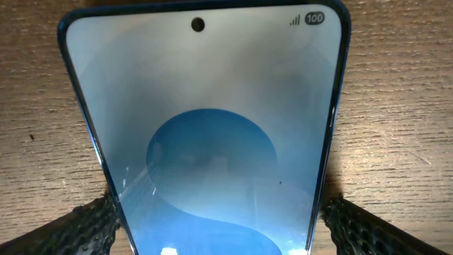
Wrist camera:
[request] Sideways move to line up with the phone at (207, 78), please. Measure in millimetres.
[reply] 4 to the left
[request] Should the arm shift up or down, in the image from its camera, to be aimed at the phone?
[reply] up
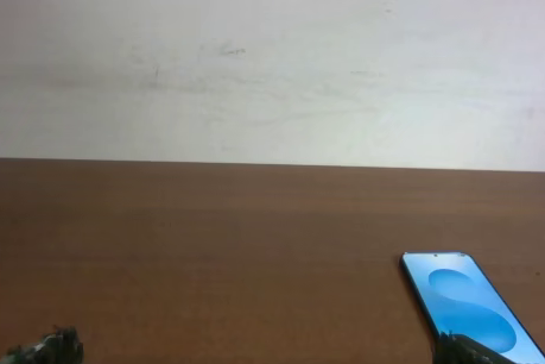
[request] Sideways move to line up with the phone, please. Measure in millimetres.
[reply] 178 to the right
